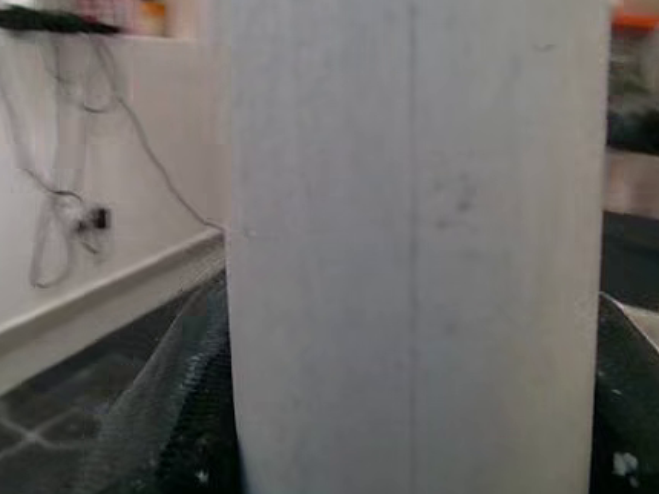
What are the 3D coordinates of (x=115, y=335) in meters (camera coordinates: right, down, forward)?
(-0.119, 0.049, 0.347)

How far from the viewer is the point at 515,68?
5.4 cm

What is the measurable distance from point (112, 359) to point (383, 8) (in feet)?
0.993

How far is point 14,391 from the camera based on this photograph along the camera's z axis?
0.286 m

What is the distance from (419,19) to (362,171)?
0.014 m

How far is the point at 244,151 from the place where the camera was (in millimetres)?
59

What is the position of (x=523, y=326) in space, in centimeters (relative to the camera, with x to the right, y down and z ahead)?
(1.8, 0.7, 5.7)

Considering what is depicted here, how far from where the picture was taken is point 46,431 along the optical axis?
10.40 inches

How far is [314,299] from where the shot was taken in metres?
0.057

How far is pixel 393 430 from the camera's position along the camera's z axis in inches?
2.25

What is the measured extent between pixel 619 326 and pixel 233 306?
4.5 centimetres

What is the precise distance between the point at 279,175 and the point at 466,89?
19 mm

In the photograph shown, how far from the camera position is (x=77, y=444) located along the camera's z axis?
0.259 m

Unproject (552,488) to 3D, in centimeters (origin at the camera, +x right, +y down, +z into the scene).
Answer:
(2.1, 2.3, 6.0)

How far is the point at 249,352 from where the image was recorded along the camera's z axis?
0.061 m

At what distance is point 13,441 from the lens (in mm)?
257

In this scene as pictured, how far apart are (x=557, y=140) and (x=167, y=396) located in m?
0.046

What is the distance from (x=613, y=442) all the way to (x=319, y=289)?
0.033m
